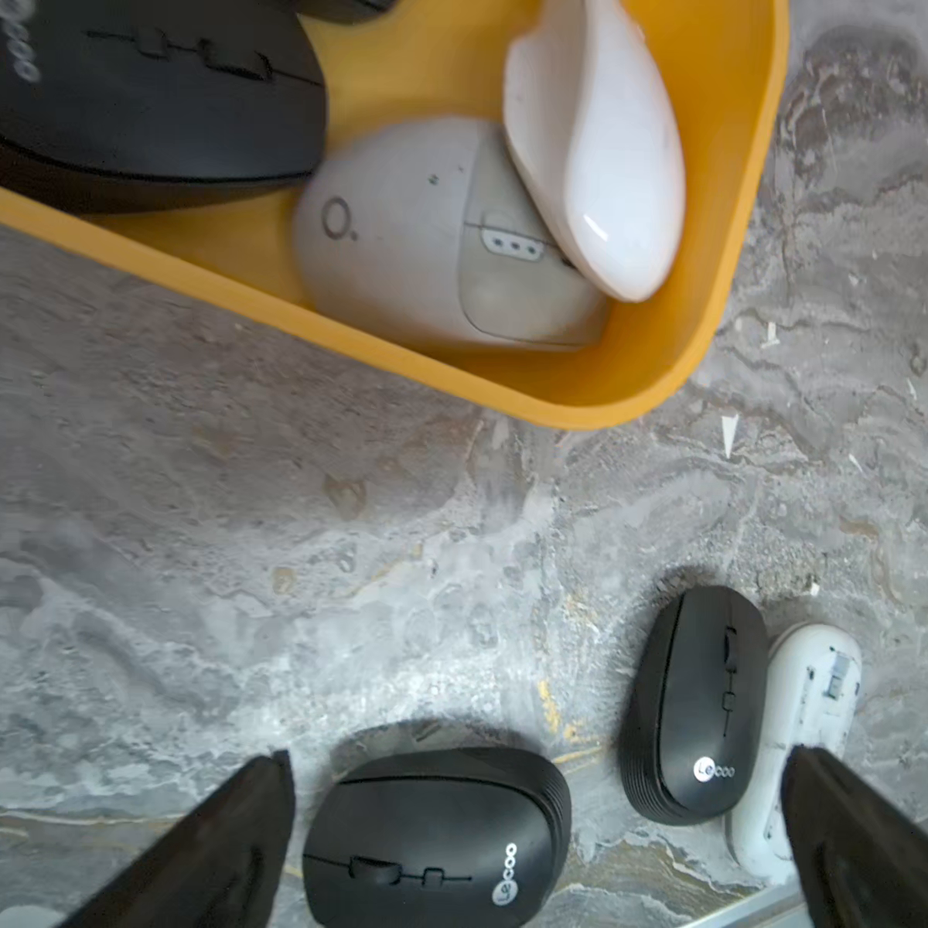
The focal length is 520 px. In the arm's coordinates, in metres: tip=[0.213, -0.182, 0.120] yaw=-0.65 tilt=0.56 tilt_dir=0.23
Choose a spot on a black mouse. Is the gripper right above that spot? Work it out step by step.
Black mouse: pixel (692, 723)
Spot straight below the gripper: (431, 603)
Error right in the image ≈ 0.102 m
Error up in the image ≈ -0.051 m
Image right, in the arm's axes = (cos(yaw), sin(yaw)) = (cos(-0.65), sin(-0.65)) = (0.796, -0.605)
Image up, in the arm's axes = (-sin(yaw), cos(yaw)) = (0.605, 0.796)
Move = error right × image right + error up × image up = 0.102 × (0.796, -0.605) + (-0.051) × (0.605, 0.796) = (0.050, -0.102) m
Target = tip + move = (0.213, -0.182) + (0.050, -0.102) = (0.263, -0.284) m
Distance to move = √(0.050² + (-0.102)²) = 0.114 m
Lined up (within 0.02 m)? 0.114 ≥ 0.02, so no
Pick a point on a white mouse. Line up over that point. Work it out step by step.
White mouse: pixel (435, 262)
Spot straight below the gripper: (431, 603)
Error right in the image ≈ -0.005 m
Error up in the image ≈ 0.104 m
Image right, in the arm's axes = (cos(yaw), sin(yaw)) = (cos(-0.65), sin(-0.65)) = (0.796, -0.605)
Image up, in the arm's axes = (-sin(yaw), cos(yaw)) = (0.605, 0.796)
Move = error right × image right + error up × image up = -0.005 × (0.796, -0.605) + 0.104 × (0.605, 0.796) = (0.059, 0.086) m
Target = tip + move = (0.213, -0.182) + (0.059, 0.086) = (0.272, -0.096) m
Distance to move = √(0.059² + 0.086²) = 0.104 m
Already lined up (within 0.02 m)? 0.104 ≥ 0.02, so no
